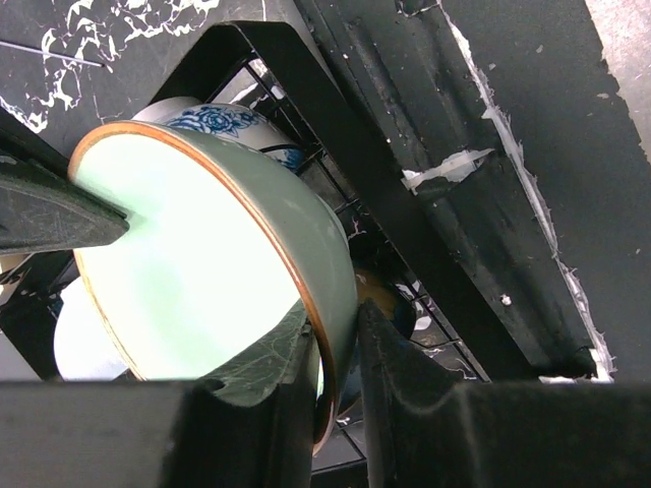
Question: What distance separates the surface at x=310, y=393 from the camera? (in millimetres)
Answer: The surface at x=310, y=393 sits about 97 millimetres away.

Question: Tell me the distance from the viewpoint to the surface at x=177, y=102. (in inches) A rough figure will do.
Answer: It's 9 inches away.

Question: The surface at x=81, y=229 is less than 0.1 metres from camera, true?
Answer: No

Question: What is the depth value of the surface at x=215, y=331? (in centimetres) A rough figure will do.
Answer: Around 18 centimetres.

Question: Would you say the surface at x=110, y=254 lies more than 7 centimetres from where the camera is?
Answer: Yes

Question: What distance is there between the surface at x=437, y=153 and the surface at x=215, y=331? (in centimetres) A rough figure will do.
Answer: ~16 centimetres

